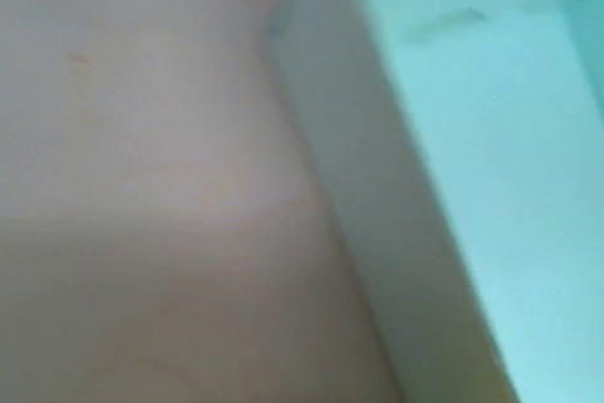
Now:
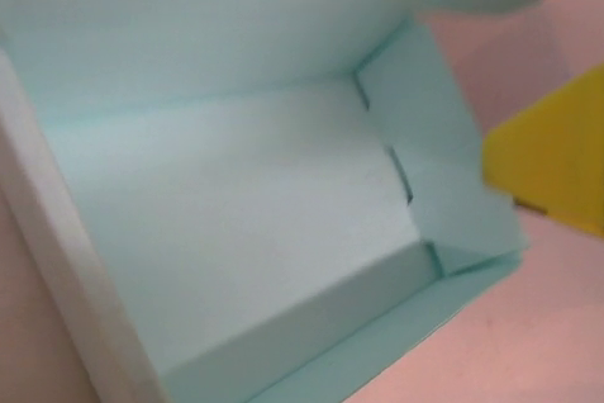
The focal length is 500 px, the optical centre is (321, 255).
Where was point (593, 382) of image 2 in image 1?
out of view
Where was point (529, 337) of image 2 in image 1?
out of view
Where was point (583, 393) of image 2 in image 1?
out of view
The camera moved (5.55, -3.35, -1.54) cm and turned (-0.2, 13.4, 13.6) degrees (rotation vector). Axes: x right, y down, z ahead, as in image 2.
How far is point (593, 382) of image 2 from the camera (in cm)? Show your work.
In image 1: out of view, so can't triangulate
Estimated depth ≈ 27.6 cm
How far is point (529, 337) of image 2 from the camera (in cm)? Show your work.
In image 1: out of view, so can't triangulate
Estimated depth ≈ 25.1 cm
